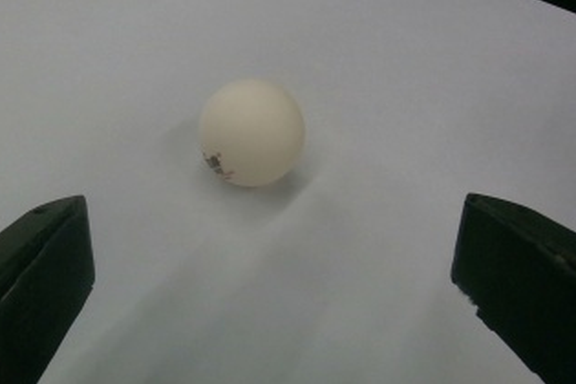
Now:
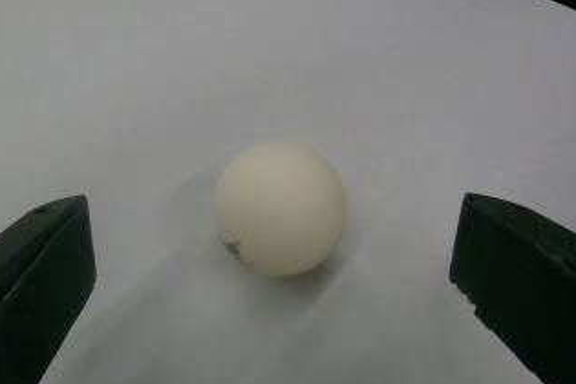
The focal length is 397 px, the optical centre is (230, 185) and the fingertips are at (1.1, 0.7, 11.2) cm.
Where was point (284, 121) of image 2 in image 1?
[259, 78]
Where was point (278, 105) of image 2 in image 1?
[254, 65]
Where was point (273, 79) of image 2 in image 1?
[249, 45]
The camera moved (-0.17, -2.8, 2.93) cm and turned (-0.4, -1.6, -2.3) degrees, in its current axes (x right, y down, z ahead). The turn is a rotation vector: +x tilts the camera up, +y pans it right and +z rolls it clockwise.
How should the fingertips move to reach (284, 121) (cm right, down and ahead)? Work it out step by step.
Same point in image 1: (259, 78)
Lens distortion: small
With the camera's turn undone = (259, 78) rotated by (0.4, 1.6, 2.3) degrees = (275, 76)
Shift in y = 76 − 121 = -45 px
Pixels from centre = 76 − 185 = -109 px
Depth = (focal length × move down − pixels from centre × move ahead) / shift = (397 × (-2.8) − (-109) × 2.93) / (-45) = (-1111.6 − (-319.37)) / (-45) = -792.23 / (-45) = 17.6 cm
Right of the camera = (x − centre x) × depth / focal length = (284 − 230) × 17.6 / 397 = 2.4 cm
Down from the camera = (y − centre y) × depth / focal length = (121 − 185) × 17.6 / 397 = -2.8 cm
From the fingertips = (right, down, depth) − fingertips = (2.4, -2.8, 17.6) − (1.1, 0.7, 11.2) = (1.3, -3.5, 6.4) cm
Between the fingers? no
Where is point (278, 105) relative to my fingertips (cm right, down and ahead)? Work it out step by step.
Same point in image 1: (254, 65)
Lens distortion: small
With the camera's turn undone = (254, 65) rotated by (0.4, 1.6, 2.3) degrees = (270, 63)
Shift in y = 63 − 105 = -42 px
Pixels from centre = 63 − 185 = -122 px
Depth = (focal length × move down − pixels from centre × move ahead) / shift = (397 × (-2.8) − (-122) × 2.93) / (-42) = (-1111.6 − (-357.46)) / (-42) = -754.14 / (-42) = 18.0 cm
Right of the camera = (x − centre x) × depth / focal length = (278 − 230) × 18.0 / 397 = 2.2 cm
Down from the camera = (y − centre y) × depth / focal length = (105 − 185) × 18.0 / 397 = -3.6 cm
From the fingertips = (right, down, depth) − fingertips = (2.2, -3.6, 18.0) − (1.1, 0.7, 11.2) = (1.1, -4.3, 6.8) cm
Between the fingers? no
